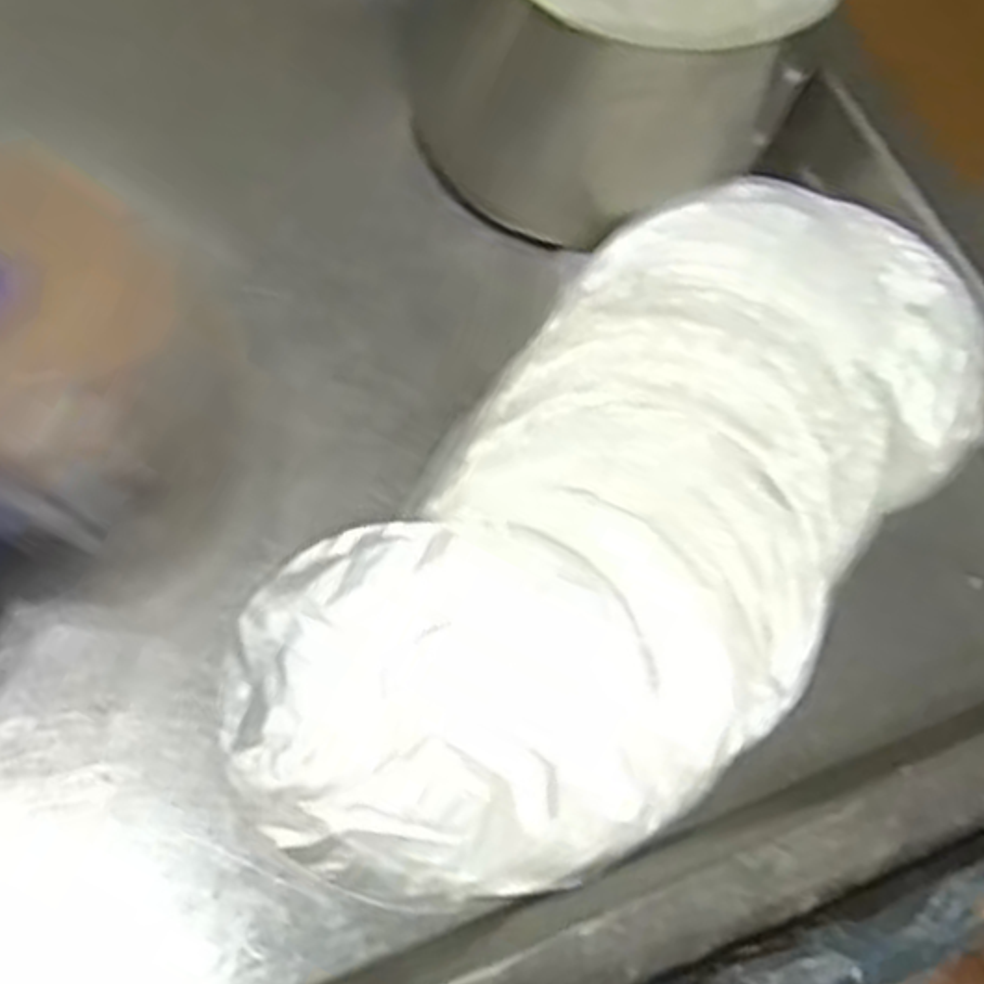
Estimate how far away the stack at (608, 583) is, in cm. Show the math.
Opposite edges: (915, 234), (300, 863)
True span ≈ 30.1 cm
Span in the image = √((915 - 300)² + (863 - 234)²) = 880 px
Focal length ≈ 1340 px
Depth = focal length × true span / span in the image = 1340 × 30.1 / 880 = 45.8 cm
